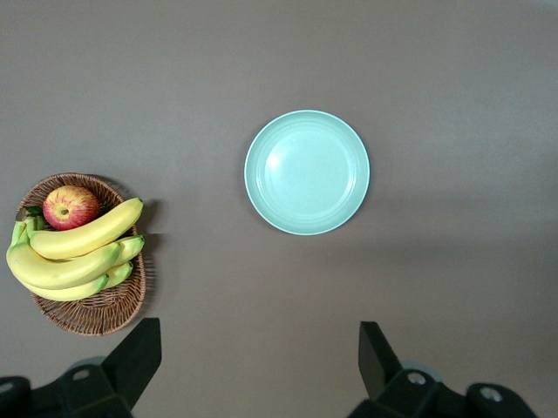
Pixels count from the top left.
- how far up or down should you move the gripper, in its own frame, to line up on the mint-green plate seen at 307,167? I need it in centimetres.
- The up/down offset of the mint-green plate seen at 307,167 from the tool axis, in the gripper frame, is 10.2 cm up.
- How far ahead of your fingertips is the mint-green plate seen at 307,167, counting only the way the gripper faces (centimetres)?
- The mint-green plate seen at 307,167: 40.1 cm.
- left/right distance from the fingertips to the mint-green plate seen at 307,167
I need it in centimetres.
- 5.1 cm right to line up with the mint-green plate seen at 307,167.
